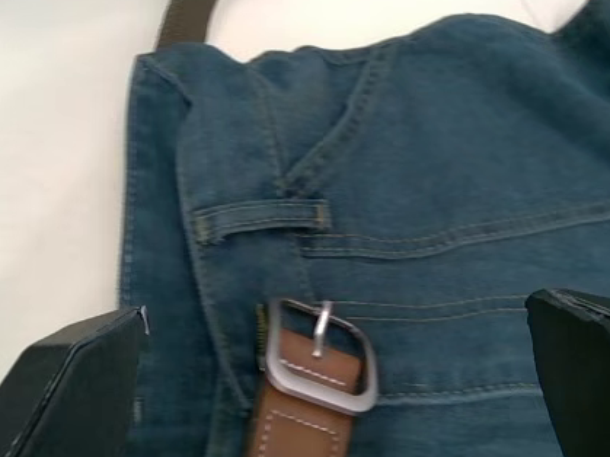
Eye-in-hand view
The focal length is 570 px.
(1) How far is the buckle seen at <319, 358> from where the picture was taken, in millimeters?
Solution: 200 mm.
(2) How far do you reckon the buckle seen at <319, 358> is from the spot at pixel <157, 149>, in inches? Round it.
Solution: 5 in.
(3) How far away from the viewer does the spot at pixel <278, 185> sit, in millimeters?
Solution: 256 mm.
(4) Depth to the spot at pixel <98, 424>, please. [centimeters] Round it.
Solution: 8 cm.
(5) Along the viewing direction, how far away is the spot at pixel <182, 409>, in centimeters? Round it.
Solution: 20 cm.
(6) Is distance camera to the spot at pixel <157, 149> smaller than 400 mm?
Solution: Yes.
